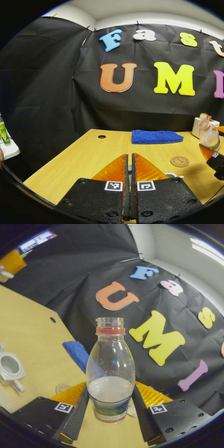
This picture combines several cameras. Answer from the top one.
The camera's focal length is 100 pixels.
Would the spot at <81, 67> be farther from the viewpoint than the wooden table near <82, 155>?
yes

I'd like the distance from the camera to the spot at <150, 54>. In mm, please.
By my estimate, the spot at <150, 54> is 650 millimetres from the camera.

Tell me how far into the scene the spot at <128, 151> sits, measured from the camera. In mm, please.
Looking through the camera, the spot at <128, 151> is about 444 millimetres away.

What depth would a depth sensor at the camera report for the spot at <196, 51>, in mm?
By my estimate, the spot at <196, 51> is 498 millimetres from the camera.

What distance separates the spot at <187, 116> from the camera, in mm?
The range from the camera to the spot at <187, 116> is 598 millimetres.

